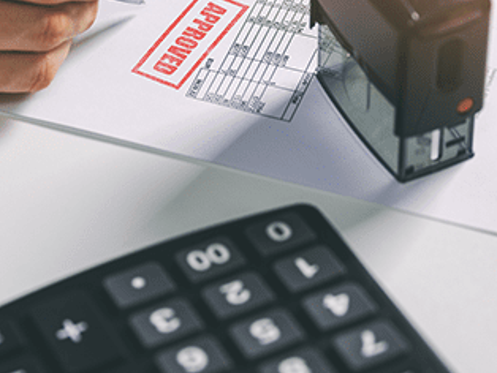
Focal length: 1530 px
[request] Of the red approved stamp imprint and the calculator button at pixel (x=76, y=334), which sits deeper in the scene? Return JSON.
[reply] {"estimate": "red approved stamp imprint"}
[request] camera to the surface at (x=377, y=199) distance pls
(in m) Return JSON.
[reply] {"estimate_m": 0.517}
[request] From the camera, how far is the surface at (x=190, y=130)? (in m) Return JSON.
[reply] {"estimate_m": 0.544}
